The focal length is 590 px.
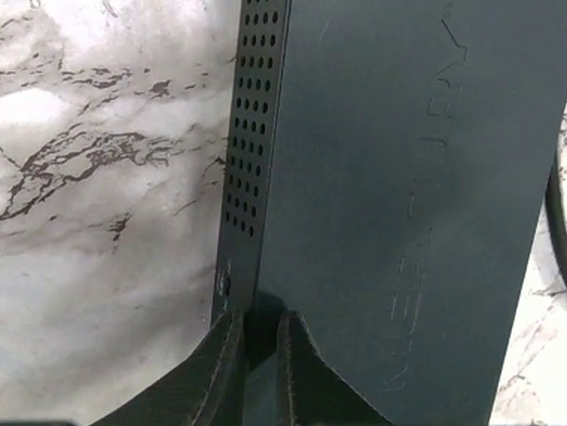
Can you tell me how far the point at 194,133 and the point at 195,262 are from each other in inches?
1.39

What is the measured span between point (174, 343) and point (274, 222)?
50 mm

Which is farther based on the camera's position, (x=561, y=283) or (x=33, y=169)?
(x=561, y=283)

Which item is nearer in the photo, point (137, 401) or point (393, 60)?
point (137, 401)

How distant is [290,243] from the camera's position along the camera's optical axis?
0.14 meters

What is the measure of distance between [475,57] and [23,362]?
0.462 feet

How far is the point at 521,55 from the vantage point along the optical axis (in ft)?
0.53

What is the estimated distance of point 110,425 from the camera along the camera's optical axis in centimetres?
7.7

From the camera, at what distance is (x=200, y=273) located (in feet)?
0.53

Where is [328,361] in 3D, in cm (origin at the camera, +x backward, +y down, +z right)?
(-15.9, 4.1, 1.2)

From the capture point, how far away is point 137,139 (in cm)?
14.6

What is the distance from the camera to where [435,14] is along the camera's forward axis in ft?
0.48

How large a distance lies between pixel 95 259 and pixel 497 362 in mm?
133

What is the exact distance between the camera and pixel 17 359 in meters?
0.14

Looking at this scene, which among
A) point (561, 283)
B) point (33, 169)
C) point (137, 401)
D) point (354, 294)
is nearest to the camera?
point (137, 401)

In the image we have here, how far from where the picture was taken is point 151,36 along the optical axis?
142 millimetres

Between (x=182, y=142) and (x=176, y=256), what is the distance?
0.03 meters

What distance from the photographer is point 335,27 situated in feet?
0.45

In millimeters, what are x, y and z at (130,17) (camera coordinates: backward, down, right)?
(-138, -45, -36)

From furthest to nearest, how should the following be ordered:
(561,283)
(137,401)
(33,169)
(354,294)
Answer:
(561,283)
(354,294)
(33,169)
(137,401)

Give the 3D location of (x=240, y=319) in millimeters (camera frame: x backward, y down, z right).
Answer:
(-138, 25, -10)

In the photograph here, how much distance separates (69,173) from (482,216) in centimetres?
11.4

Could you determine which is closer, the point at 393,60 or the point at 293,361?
the point at 293,361
